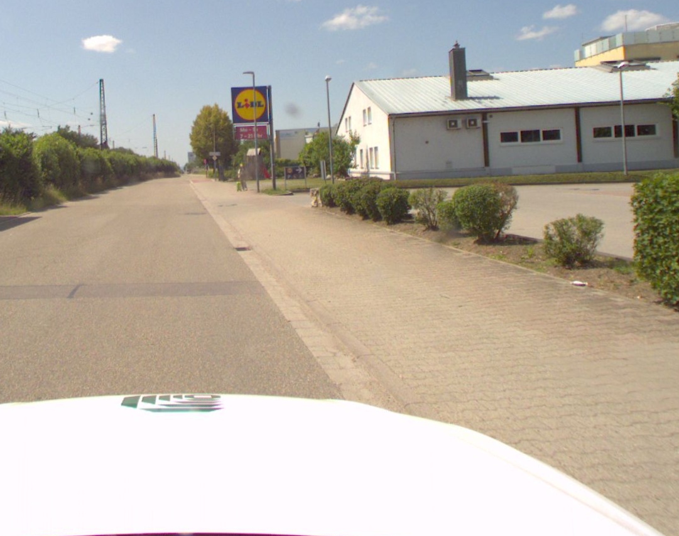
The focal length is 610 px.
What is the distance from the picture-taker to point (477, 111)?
3737 cm

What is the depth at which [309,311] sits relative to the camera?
23.5ft

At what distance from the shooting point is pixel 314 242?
41.2 feet

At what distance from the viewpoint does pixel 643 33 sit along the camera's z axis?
65355 millimetres

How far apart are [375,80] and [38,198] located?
29.4 metres

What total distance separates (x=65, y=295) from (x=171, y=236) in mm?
7095

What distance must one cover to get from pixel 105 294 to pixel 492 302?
14.5 feet

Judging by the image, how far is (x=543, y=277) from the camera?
8413mm

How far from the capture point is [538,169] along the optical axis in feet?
128

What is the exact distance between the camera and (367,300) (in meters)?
7.35

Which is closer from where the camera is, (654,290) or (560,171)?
(654,290)

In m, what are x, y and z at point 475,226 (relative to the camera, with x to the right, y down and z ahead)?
(1.93, -0.68, 10.38)

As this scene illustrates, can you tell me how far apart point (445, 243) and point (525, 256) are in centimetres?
215

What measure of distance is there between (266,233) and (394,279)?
6352mm

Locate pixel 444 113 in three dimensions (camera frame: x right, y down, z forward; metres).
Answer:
(5.60, -8.84, 37.09)

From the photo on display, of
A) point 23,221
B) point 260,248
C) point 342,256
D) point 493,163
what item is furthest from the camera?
point 493,163

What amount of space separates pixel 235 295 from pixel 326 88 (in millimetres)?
27793

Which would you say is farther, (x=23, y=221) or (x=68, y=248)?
(x=23, y=221)

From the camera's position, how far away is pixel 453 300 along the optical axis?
7.29m

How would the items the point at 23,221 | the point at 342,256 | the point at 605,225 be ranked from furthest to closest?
the point at 23,221
the point at 342,256
the point at 605,225

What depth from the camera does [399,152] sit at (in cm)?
3775

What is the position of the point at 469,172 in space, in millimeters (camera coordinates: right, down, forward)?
(6954, -5594, 38415)

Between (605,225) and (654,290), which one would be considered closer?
(654,290)
